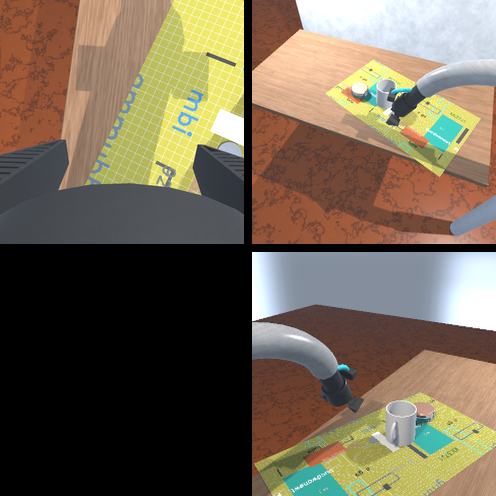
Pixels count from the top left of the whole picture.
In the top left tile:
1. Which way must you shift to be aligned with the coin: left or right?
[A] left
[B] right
[B]
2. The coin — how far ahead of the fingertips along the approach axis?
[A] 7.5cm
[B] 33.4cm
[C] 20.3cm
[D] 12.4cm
[A]
